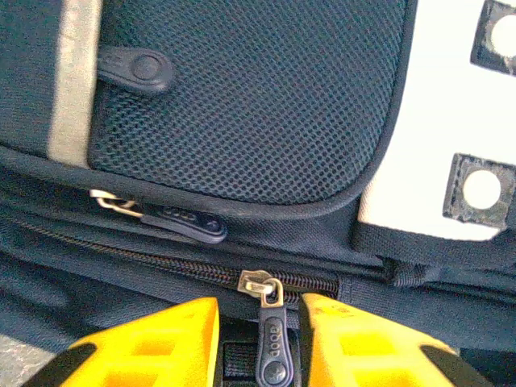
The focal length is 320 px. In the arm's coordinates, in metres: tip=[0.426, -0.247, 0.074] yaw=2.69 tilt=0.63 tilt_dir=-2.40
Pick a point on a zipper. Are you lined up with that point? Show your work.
Zipper: pixel (222, 276)
Spot straight below the gripper: (243, 297)
Gap right in the image ≈ -0.007 m
Gap up in the image ≈ 0.008 m
Image right, in the arm's axes = (cos(yaw), sin(yaw)) = (cos(2.69), sin(2.69)) = (-0.900, 0.436)
Image up, in the arm's axes = (-sin(yaw), cos(yaw)) = (-0.436, -0.900)
Move = gap right * image right + gap up * image up = -0.007 * (-0.900, 0.436) + 0.008 * (-0.436, -0.900) = (0.003, -0.010) m
Goal = tip + move = (0.426, -0.247) + (0.003, -0.010) = (0.429, -0.257) m
Distance to move = sqrt(0.003^2 + (-0.010)^2) = 0.010 m
Lined up (within 0.02 m)? 0.010 < 0.02, so yes
